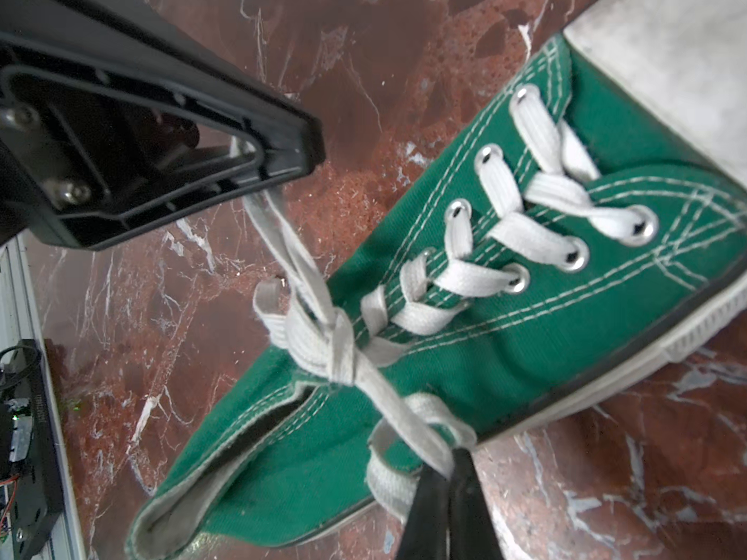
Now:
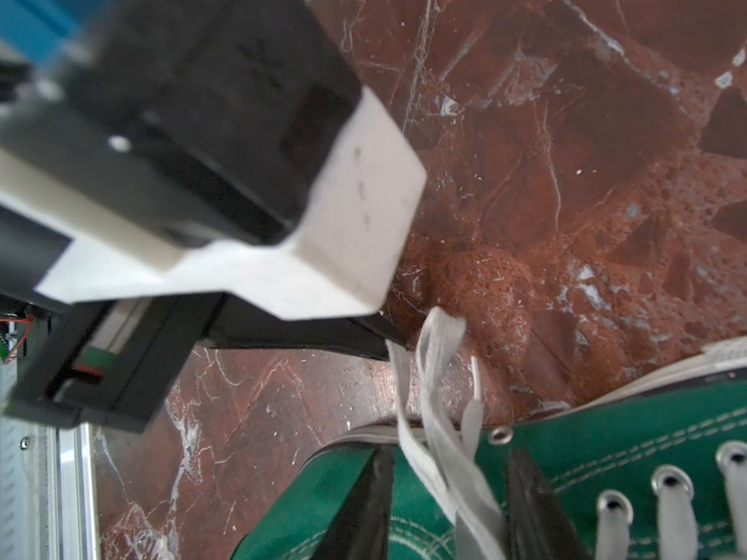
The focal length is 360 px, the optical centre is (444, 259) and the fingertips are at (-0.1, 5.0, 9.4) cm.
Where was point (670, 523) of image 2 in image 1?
[454, 234]
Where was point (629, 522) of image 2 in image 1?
[434, 258]
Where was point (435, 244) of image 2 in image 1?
[305, 200]
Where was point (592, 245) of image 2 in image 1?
[407, 125]
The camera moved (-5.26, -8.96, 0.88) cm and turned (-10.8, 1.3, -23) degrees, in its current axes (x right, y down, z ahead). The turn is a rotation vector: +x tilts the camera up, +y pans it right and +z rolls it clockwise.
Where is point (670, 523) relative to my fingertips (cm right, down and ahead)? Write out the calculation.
Match in image 1: (454, 234)
Lens distortion: small
With the camera's turn undone = (454, 234) rotated by (10.8, -1.3, 23) degrees = (469, 171)
Parallax in y = 171 - 523 = -352 px
Pixels from centre = 171 - 259 = -88 px
Depth = (focal length * move down - pixels from centre * move ahead) / parallax = (360 * (-8.96) - (-88) * 0.88) / (-352) = (-3225.6 - (-77.44)) / (-352) = -3148.16 / (-352) = 8.9 cm
Right of the camera ≈ 5.6 cm
Down from the camera ≈ 6.2 cm
From the fingertips = (right, down, depth) - fingertips = (5.6, 6.2, 8.9) - (-0.1, 5.0, 9.4) = (5.7, 1.2, -0.5) cm
Between the fingers? no
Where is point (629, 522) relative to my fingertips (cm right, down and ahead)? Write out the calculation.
Match in image 1: (434, 258)
Lens distortion: small
With the camera's turn undone = (434, 258) rotated by (10.8, -1.3, 23) degrees = (441, 186)
Parallax in y = 186 - 522 = -336 px
Pixels from centre = 186 - 259 = -73 px
Depth = (focal length * move down - pixels from centre * move ahead) / parallax = (360 * (-8.96) - (-73) * 0.88) / (-336) = (-3225.6 - (-64.24)) / (-336) = -3161.36 / (-336) = 9.4 cm
Right of the camera ≈ 4.9 cm
Down from the camera ≈ 6.5 cm
From the fingertips = (right, down, depth) - fingertips = (4.9, 6.5, 9.4) - (-0.1, 5.0, 9.4) = (5.0, 1.5, 0.0) cm
Between the fingers? maybe
